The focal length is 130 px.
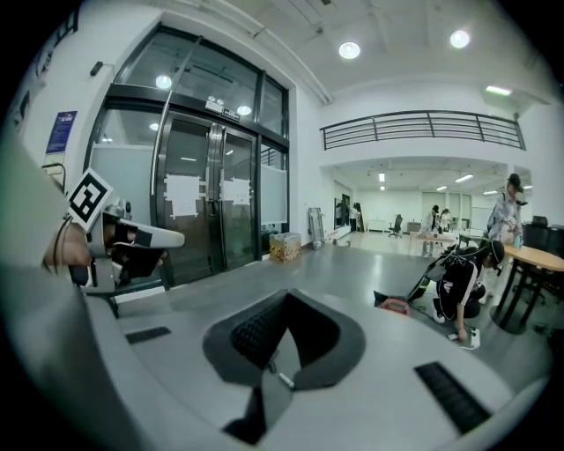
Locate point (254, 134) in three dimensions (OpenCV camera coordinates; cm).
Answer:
(-63.0, -172.6, 230.1)

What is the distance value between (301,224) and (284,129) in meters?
2.53

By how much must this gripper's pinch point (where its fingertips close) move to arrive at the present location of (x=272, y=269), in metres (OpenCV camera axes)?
(-0.232, 0.786, 2.147)

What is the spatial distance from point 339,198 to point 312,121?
3.90m

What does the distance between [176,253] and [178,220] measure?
45.1 cm

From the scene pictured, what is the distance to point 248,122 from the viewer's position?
82.43 inches

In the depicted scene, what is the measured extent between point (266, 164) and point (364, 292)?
2.96 meters

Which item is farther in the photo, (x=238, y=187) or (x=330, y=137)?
(x=330, y=137)

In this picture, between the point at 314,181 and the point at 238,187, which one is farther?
the point at 314,181

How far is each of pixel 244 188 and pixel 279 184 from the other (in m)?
1.00

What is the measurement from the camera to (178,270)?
59.52 inches

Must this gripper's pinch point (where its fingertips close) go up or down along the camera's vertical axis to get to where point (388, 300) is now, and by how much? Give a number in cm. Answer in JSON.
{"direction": "down", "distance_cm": 49.3}

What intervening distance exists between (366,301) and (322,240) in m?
2.44

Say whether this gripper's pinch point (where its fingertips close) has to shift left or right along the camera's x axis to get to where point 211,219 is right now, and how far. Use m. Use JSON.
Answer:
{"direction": "left", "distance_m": 1.133}

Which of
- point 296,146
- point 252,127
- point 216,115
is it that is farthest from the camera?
point 296,146

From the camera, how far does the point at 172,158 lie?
4.444 ft

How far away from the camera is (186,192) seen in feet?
5.12

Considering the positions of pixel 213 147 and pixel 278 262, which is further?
pixel 278 262

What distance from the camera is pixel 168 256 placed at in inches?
55.72

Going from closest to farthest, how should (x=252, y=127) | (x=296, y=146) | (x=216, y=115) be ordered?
(x=216, y=115) → (x=252, y=127) → (x=296, y=146)

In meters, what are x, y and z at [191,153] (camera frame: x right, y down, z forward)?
(-1.350, -0.978, 1.542)

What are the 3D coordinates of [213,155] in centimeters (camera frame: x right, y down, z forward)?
(-112.5, -103.5, 178.9)

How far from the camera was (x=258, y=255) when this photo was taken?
258.9 cm

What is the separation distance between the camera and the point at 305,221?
3.39 m

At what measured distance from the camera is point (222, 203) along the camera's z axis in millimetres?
1989

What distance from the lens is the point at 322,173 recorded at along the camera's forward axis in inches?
159.98

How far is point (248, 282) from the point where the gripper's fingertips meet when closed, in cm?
197.2
